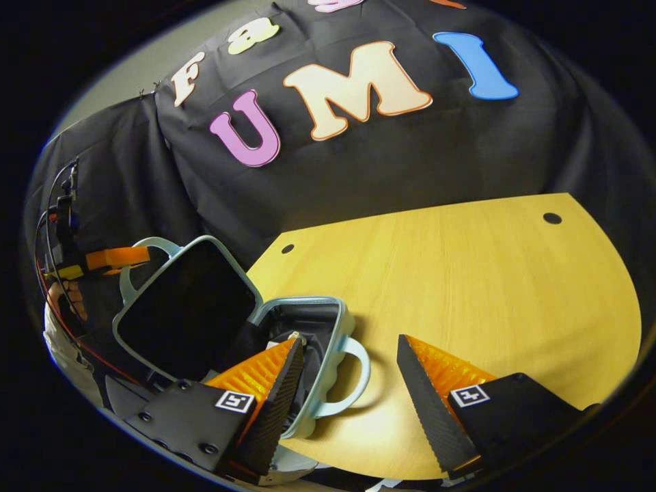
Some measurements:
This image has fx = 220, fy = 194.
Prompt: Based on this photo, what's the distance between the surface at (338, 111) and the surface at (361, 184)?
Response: 286mm

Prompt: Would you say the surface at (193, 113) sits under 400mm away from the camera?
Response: No

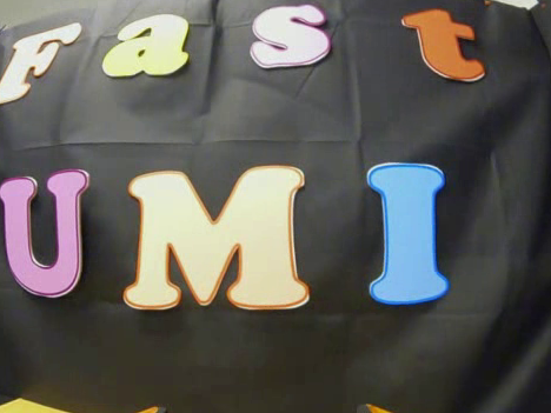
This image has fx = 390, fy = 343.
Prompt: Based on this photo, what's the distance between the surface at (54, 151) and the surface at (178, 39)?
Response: 474mm

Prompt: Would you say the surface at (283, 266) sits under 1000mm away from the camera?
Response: Yes

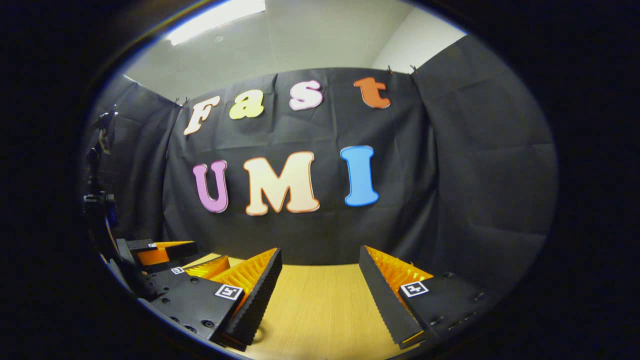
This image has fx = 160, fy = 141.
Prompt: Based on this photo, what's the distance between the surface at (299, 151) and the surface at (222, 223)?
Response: 633mm

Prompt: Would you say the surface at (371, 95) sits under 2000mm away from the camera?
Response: Yes

